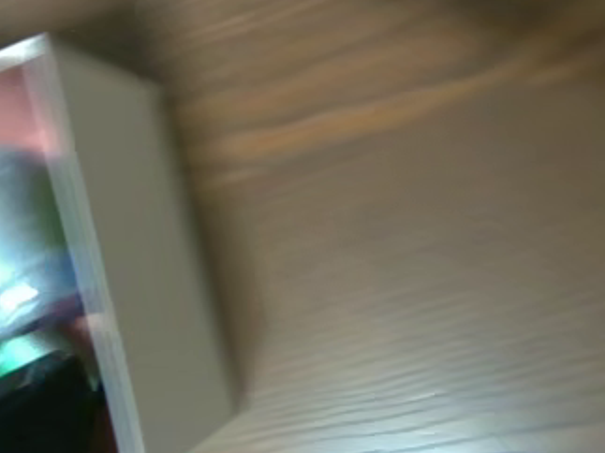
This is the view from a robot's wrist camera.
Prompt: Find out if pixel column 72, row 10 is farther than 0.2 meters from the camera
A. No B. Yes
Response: B

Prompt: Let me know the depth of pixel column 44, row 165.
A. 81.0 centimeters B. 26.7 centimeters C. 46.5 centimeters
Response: B

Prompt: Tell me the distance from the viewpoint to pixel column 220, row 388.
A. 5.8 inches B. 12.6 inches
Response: B

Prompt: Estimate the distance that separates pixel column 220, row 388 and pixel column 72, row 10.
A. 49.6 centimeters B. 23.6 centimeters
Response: B

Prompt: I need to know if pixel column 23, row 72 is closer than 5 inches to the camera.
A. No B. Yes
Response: A

